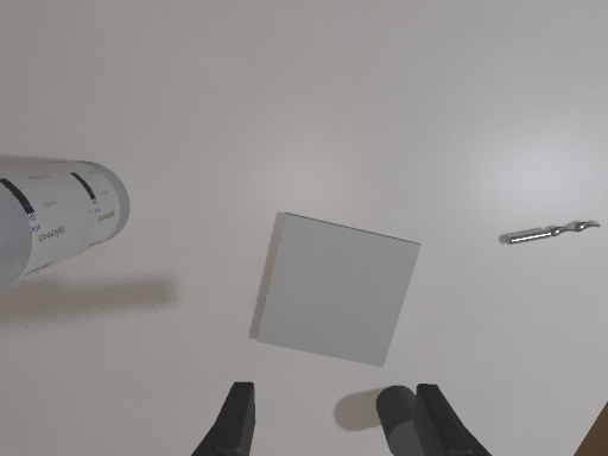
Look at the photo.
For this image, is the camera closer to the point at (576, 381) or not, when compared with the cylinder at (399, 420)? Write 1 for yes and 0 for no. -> 0
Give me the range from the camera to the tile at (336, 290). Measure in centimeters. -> approximately 26.1 centimeters
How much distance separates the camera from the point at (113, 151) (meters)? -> approximately 0.243 meters
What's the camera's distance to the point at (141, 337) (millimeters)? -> approximately 271 millimeters
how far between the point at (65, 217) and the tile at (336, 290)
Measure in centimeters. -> approximately 17.2 centimeters
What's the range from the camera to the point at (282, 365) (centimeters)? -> approximately 27.9 centimeters
